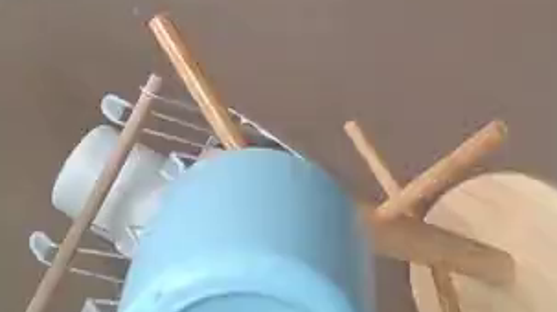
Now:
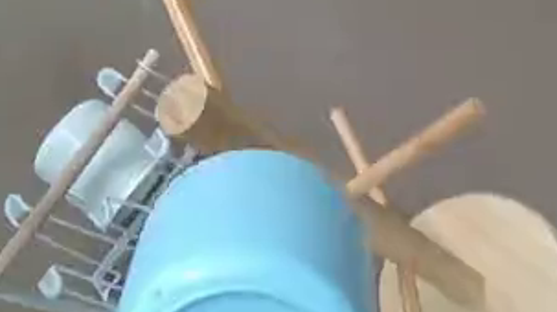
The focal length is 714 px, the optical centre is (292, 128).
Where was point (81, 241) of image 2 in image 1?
[107, 259]
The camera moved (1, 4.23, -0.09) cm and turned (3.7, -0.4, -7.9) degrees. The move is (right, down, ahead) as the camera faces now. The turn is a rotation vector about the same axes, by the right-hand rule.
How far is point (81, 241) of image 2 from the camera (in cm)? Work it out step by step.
Same point in image 1: (107, 259)
Lens distortion: small
With the camera's turn undone = (107, 259) rotated by (-3.7, 0.4, 7.9) degrees = (90, 280)
Disparity in y = 280 - 241 = 39 px
Pixels from centre = 280 - 128 = 152 px
Depth = (focal length · move down - pixels from centre · move ahead) / disparity = (714 · 4.23 - 152 · (-0.09)) / 39 = (3020.22 - (-13.68)) / 39 = 3033.9 / 39 = 77.8 cm
